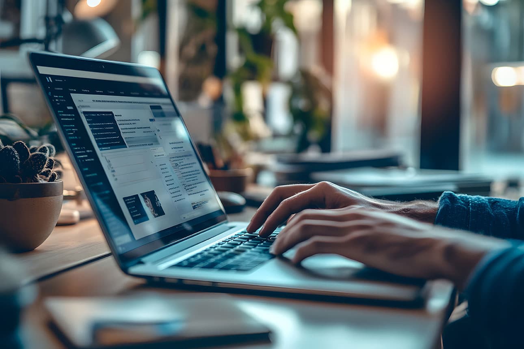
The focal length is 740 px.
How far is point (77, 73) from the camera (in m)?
0.66
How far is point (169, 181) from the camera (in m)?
0.70
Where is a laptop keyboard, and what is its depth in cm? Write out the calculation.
Position in the image: (233, 253)
Edge pixels: (174, 266), (276, 238)
Size in pixels = √((276 − 174)² + (266 − 238)²) = 106 px
True size ≈ 9.0 cm
Distance from the camera = focal length × true size ÷ size in pixels = 740 × 9.0 ÷ 106 = 62.8 cm
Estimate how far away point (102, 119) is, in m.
0.65
